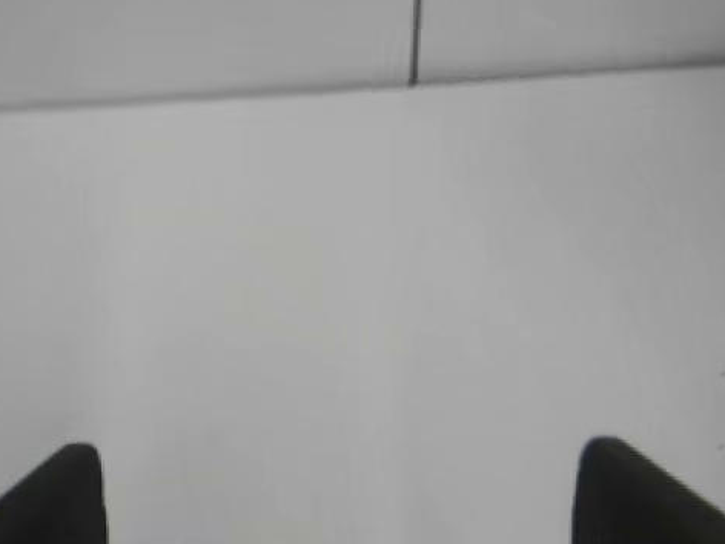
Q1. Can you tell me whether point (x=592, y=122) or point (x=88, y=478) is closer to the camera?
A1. point (x=88, y=478)

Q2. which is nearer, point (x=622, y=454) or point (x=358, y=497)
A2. point (x=622, y=454)

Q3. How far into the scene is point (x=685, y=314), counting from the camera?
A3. 363 mm

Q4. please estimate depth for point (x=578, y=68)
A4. 447 mm

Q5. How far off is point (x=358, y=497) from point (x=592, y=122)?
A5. 246 mm

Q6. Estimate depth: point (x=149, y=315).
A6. 371 mm

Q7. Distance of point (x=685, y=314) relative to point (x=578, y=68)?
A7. 163 mm

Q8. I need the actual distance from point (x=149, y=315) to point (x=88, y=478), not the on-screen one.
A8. 270 mm

